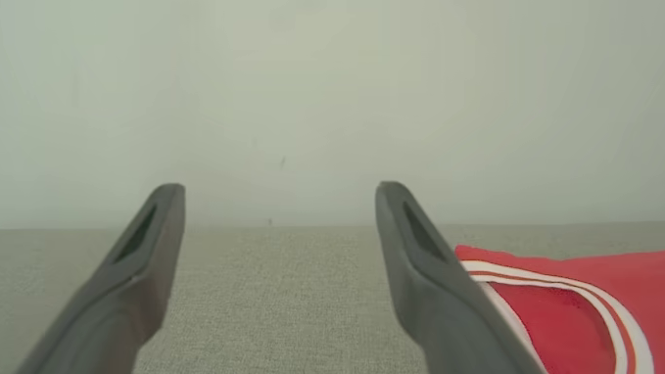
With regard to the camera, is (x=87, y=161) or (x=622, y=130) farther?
(x=87, y=161)

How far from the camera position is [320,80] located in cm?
57.2

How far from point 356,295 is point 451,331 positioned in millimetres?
309

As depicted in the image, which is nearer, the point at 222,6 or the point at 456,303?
the point at 456,303

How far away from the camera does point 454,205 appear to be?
63.7 cm

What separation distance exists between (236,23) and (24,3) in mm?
272

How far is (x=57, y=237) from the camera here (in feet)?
1.598

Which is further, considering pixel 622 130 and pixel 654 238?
pixel 622 130

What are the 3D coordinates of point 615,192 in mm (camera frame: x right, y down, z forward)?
(342, 6, 611)

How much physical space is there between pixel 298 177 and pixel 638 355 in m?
0.450

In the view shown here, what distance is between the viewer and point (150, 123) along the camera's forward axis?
0.615 metres

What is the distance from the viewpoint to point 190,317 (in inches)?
14.28

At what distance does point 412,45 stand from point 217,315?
36.0 centimetres

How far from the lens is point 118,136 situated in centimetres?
62.6

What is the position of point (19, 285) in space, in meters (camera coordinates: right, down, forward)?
(-0.275, 0.087, 0.408)

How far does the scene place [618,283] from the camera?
28.3cm

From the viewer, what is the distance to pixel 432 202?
637 millimetres

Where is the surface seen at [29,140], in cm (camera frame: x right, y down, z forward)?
(-42.5, -6.4, 64.0)

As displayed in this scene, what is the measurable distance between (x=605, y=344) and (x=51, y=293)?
39.6 centimetres

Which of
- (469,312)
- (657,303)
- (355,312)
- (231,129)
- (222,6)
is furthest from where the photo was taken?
(231,129)

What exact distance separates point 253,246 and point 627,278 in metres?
0.292

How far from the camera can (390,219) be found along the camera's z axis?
0.326ft

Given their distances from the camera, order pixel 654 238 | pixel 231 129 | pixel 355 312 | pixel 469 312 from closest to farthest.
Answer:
pixel 469 312 < pixel 355 312 < pixel 654 238 < pixel 231 129
